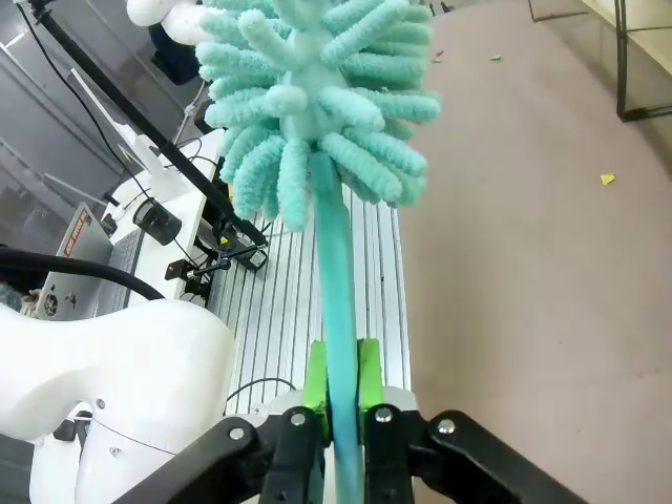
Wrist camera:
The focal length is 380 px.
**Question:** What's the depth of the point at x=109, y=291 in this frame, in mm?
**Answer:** 904 millimeters

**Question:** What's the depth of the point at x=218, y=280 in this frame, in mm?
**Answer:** 890 millimeters

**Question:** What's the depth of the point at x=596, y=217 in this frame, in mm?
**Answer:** 413 millimeters

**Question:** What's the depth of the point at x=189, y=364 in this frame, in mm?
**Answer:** 285 millimeters

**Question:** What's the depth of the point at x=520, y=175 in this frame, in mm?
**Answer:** 501 millimeters

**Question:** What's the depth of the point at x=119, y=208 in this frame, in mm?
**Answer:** 1177 millimeters

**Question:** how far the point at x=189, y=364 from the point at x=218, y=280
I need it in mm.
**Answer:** 627 millimeters

